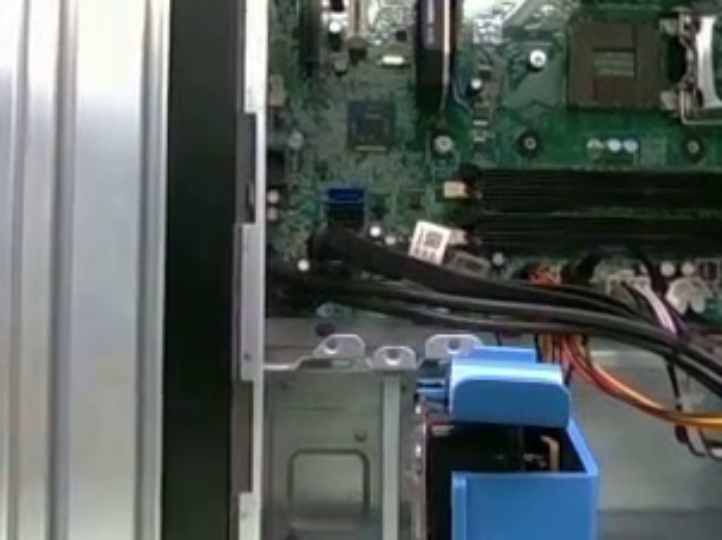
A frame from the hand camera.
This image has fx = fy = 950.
Tell me how far into the scene pixel [288, 252] sits, measured from the camera. (in inches)
approximately 17 inches
Range to pixel [601, 235] (inches)?
approximately 16 inches
What's the camera's distance to pixel [553, 292] (inches)?
approximately 14 inches
Please compute the straight-line distance between pixel [553, 292] and pixel [601, 235]. (in inches)
approximately 3 inches
What's the front-to-back distance from pixel [543, 457] to pixel [680, 469], relative to the camera (inches)?
approximately 11 inches
